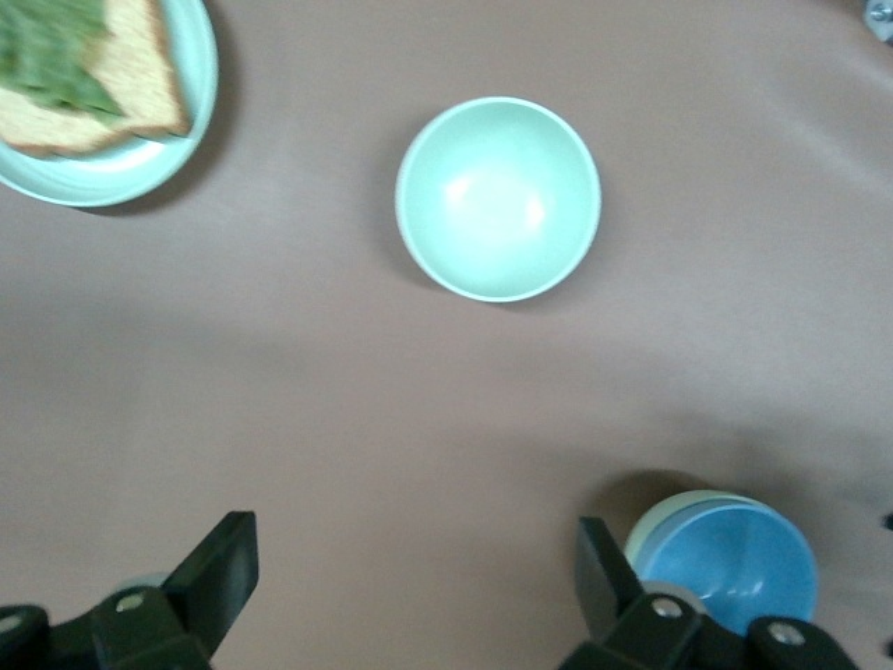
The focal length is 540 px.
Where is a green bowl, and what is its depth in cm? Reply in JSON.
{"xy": [497, 198], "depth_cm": 40.4}
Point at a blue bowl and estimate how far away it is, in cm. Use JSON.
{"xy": [727, 547], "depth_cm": 42.8}
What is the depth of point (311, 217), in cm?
41.4
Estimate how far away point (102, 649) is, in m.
0.092
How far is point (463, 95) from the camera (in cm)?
40.5
